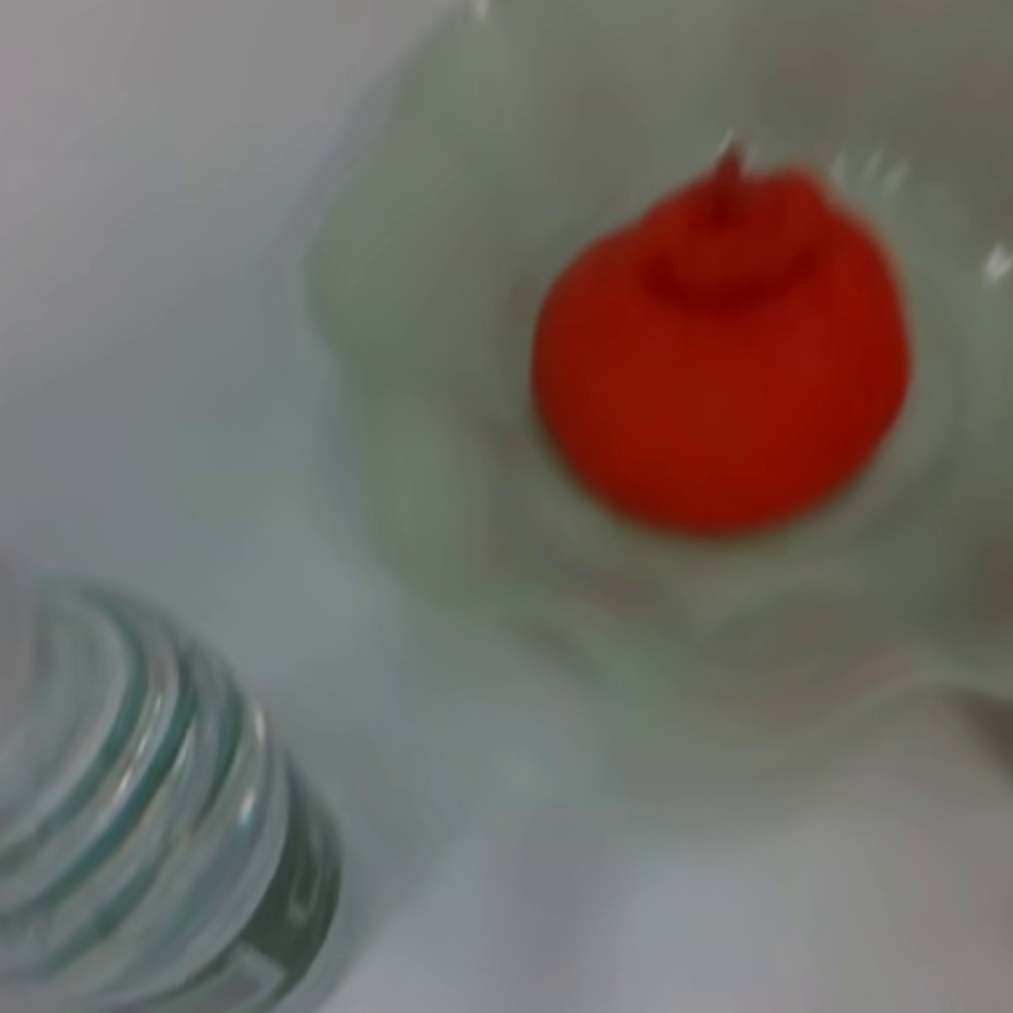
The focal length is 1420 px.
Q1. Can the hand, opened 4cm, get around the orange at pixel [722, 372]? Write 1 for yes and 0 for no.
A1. 0

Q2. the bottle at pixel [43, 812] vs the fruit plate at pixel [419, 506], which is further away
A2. The fruit plate

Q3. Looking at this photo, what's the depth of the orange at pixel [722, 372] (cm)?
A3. 31.0cm

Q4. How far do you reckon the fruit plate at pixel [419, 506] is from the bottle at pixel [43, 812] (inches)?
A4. 5.2in

